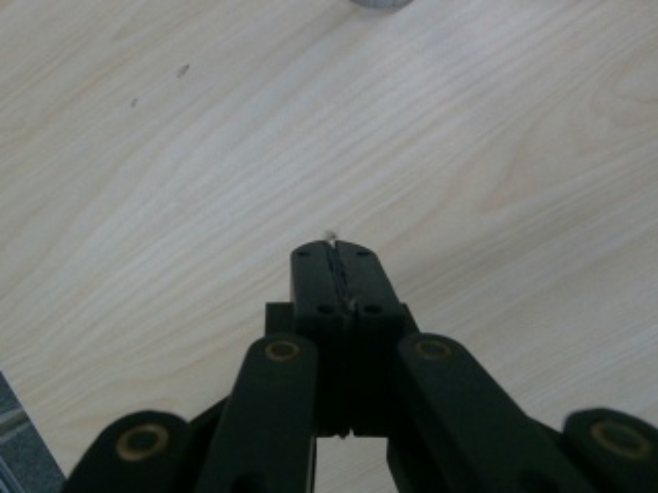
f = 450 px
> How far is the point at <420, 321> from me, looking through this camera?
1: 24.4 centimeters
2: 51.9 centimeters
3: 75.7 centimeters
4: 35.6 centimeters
1
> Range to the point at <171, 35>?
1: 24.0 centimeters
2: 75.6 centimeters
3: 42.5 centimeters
1
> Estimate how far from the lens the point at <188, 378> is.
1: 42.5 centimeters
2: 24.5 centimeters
2
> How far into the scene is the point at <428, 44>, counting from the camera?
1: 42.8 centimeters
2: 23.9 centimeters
2
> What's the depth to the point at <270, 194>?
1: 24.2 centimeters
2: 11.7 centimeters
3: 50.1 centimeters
1
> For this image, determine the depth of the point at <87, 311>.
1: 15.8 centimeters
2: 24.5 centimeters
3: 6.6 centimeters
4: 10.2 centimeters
2
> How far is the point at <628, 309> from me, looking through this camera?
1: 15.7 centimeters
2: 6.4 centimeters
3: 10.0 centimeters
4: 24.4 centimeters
4
